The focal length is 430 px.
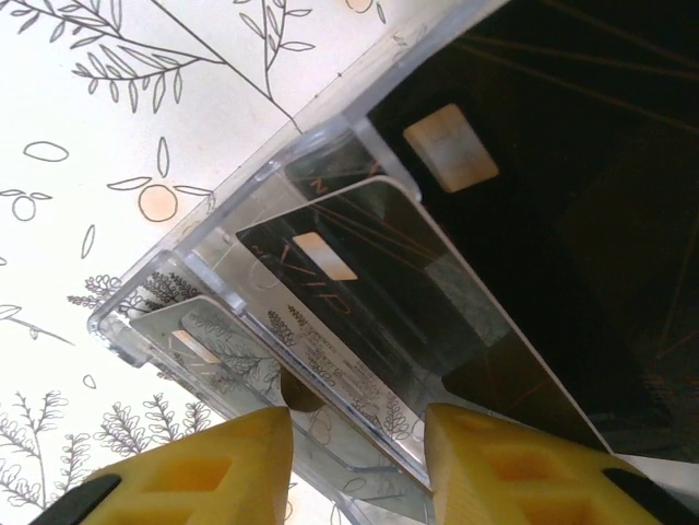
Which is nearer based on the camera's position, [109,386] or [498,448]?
[498,448]

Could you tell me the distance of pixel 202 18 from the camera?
0.336ft

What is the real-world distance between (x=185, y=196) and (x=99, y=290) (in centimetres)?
3.1

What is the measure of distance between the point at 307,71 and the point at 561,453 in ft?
0.34

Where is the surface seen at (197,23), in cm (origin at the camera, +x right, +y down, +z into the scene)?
(-3.8, -5.8, 10.2)

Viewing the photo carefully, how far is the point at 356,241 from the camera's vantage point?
0.07 metres

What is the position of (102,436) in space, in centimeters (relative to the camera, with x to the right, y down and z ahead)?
(-6.6, 4.6, 11.1)

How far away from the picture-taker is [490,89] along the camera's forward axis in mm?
50

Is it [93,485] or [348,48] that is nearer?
[93,485]

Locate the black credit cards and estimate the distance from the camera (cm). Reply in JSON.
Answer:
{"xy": [546, 165], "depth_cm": 5.2}

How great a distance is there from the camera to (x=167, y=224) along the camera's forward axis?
0.354 ft

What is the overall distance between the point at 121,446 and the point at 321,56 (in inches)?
4.63

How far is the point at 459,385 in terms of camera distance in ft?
0.27

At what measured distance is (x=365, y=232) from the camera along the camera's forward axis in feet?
0.22

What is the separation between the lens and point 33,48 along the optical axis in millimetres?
93

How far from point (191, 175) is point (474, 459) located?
0.296ft

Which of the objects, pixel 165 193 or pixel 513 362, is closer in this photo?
pixel 513 362

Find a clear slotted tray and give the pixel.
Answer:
(163,295)

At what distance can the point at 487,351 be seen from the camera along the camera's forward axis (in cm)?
7.2
